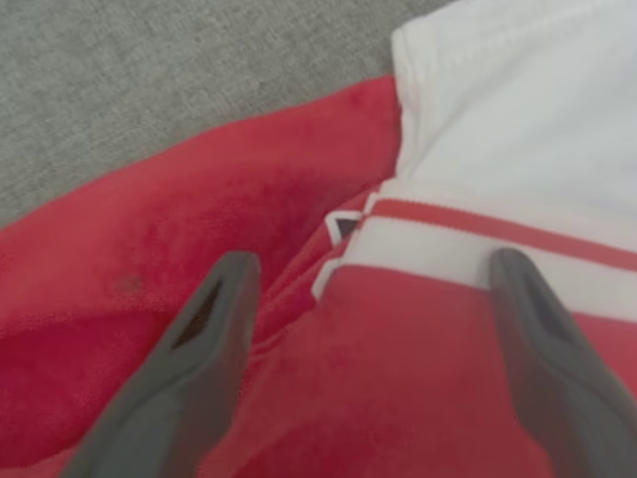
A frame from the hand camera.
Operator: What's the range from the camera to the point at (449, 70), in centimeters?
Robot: 13 cm or so.
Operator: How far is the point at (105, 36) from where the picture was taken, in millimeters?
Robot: That's 168 mm.
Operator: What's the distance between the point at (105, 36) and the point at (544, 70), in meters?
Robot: approx 0.12 m
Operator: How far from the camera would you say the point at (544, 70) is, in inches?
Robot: That's 5 in.
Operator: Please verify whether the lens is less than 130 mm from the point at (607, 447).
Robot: yes
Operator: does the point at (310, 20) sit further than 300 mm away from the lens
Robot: no
